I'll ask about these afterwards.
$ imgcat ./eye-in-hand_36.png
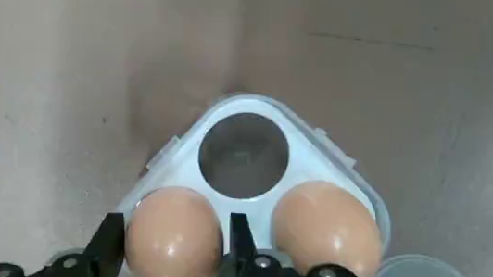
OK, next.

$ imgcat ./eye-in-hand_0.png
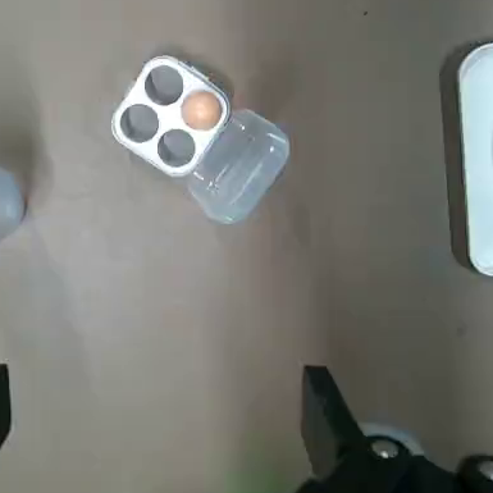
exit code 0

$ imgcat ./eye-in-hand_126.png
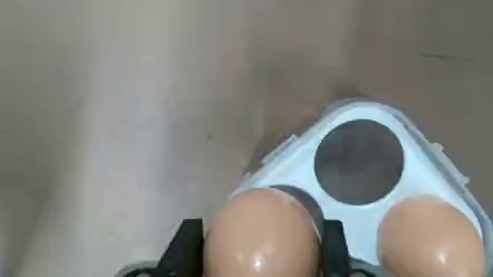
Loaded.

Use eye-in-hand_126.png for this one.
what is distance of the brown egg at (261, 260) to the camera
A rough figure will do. 130 mm.
